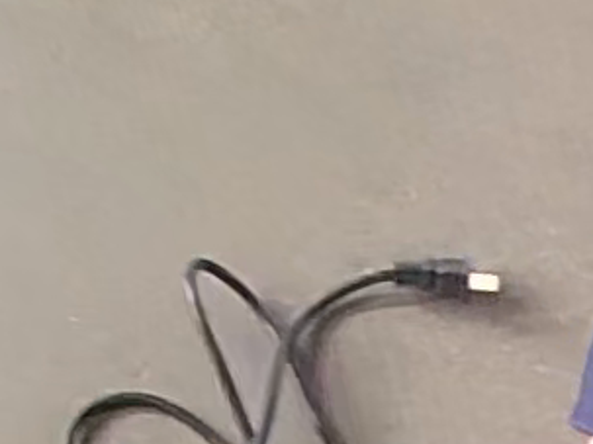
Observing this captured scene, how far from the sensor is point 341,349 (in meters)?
0.62

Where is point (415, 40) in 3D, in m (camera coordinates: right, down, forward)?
(0.079, -0.121, 0.757)

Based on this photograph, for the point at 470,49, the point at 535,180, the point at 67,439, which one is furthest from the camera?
the point at 470,49

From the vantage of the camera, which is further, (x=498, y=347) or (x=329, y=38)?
(x=329, y=38)

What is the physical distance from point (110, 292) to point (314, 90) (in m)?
0.19

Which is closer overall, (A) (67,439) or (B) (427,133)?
(A) (67,439)

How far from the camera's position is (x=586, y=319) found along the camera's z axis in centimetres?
62.1

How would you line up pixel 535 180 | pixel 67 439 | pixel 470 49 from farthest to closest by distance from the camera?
pixel 470 49 > pixel 535 180 > pixel 67 439

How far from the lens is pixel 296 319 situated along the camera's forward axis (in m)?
0.63

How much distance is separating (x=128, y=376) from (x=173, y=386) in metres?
0.03

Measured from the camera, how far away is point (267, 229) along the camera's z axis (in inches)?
26.56

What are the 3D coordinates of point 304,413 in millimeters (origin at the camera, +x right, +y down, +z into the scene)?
(4, 101, 607)

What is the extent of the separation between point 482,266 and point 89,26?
1.051 feet

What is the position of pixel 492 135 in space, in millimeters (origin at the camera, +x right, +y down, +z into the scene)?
(121, -53, 706)

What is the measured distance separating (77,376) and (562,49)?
0.37 meters

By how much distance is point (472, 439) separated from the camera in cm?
59.3

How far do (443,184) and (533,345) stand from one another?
11.8cm

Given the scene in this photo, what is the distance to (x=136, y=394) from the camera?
2.022ft

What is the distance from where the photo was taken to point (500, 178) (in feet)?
2.24

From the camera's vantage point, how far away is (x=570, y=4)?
769mm

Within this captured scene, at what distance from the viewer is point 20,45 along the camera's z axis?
30.54 inches

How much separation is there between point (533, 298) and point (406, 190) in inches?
4.11
